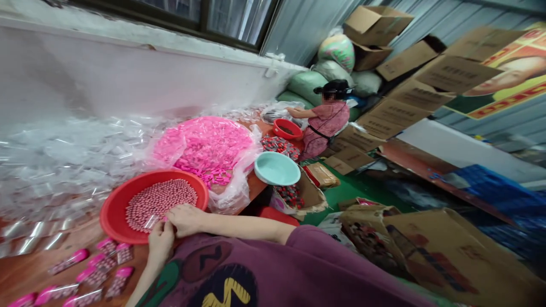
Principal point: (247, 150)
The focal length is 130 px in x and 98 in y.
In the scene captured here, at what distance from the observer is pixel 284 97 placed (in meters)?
1.86

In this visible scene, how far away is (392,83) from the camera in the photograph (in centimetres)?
210.9

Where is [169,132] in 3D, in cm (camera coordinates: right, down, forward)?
(-44.4, -13.9, 76.7)

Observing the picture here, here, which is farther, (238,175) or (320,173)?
(320,173)

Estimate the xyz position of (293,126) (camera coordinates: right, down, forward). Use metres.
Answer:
(0.454, -0.324, 1.354)

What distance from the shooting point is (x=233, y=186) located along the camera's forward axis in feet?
2.22

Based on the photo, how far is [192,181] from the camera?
637 mm

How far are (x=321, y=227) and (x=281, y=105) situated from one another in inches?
71.97

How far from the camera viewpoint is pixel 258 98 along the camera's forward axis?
1.55m

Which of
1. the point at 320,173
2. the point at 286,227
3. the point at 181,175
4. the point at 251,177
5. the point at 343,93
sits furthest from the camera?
the point at 320,173

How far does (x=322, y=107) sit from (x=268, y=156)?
2.297 feet

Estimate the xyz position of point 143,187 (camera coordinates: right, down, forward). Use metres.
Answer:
(-0.454, 0.211, 0.582)

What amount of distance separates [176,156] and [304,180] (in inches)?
42.18

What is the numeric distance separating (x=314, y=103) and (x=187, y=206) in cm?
192.6

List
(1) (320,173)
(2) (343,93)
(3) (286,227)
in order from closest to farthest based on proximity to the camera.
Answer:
(3) (286,227) < (2) (343,93) < (1) (320,173)

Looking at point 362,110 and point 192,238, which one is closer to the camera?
point 192,238

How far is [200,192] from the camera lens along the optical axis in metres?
0.61

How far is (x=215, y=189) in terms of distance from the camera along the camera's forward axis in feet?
2.36

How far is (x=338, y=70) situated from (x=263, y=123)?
1.20 meters

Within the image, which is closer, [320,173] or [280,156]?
[280,156]

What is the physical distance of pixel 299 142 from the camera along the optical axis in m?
1.33

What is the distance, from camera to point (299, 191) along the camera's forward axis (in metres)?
1.26

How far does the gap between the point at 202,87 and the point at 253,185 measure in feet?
3.05
